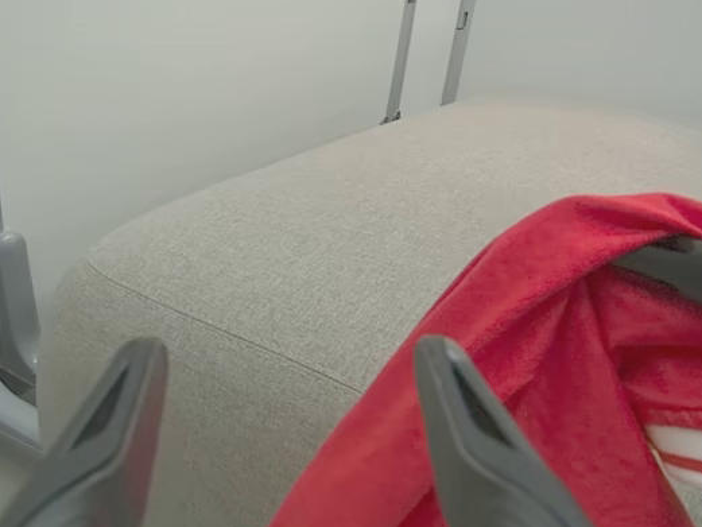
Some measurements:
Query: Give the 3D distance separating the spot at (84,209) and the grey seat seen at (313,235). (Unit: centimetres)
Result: About 44.4 cm
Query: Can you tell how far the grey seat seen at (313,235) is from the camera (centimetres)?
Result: About 50.6 cm
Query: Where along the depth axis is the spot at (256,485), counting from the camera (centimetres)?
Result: About 40.3 cm
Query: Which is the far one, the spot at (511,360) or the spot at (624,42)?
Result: The spot at (624,42)
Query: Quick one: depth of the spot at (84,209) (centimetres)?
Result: About 82.1 cm
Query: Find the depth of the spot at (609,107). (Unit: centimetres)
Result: About 116.2 cm
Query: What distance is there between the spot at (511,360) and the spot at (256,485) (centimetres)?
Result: About 26.0 cm
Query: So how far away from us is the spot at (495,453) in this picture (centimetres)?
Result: About 7.5 cm
